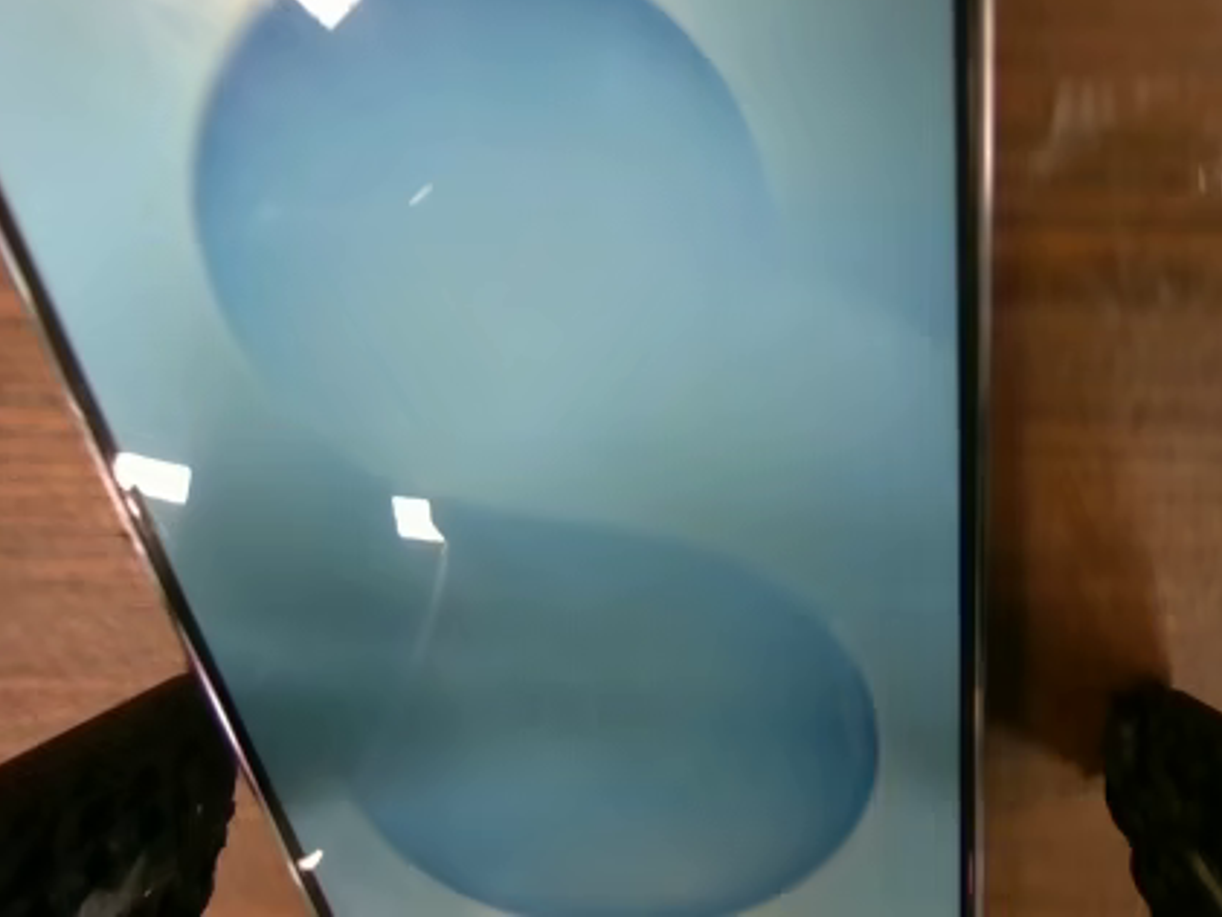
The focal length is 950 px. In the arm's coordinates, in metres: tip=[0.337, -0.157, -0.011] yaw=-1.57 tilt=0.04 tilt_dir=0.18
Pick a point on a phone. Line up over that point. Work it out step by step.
Phone: pixel (477, 166)
Going straight down, the gripper lands at: (679, 729)
Error right in the image ≈ -0.016 m
Error up in the image ≈ 0.057 m
Image right, in the arm's axes = (cos(yaw), sin(yaw)) = (cos(-1.57), sin(-1.57)) = (0.001, -1.000)
Image up, in the arm's axes = (-sin(yaw), cos(yaw)) = (1.000, 0.001)
Move = error right × image right + error up × image up = -0.016 × (0.001, -1.000) + 0.057 × (1.000, 0.001) = (0.057, 0.016) m
Goal = tip + move = (0.337, -0.157) + (0.057, 0.016) = (0.394, -0.141) m
Distance to move = √(0.057² + 0.016²) = 0.059 m
Lined up to begin with (within 0.02 m)? 0.059 ≥ 0.02, so no
